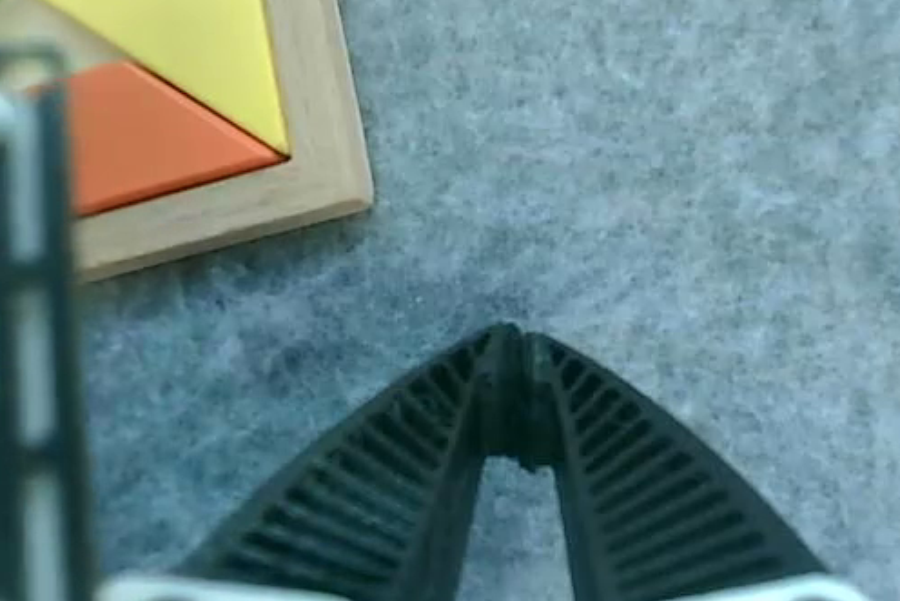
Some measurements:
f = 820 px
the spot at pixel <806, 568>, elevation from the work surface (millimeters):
49
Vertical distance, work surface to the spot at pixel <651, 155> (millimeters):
0
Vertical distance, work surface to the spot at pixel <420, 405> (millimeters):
32
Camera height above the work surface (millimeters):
138
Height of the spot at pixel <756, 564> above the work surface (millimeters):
48
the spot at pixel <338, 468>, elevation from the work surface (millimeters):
44
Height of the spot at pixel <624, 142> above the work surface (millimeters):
0
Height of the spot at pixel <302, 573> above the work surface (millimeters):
56
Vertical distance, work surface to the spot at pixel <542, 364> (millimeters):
20
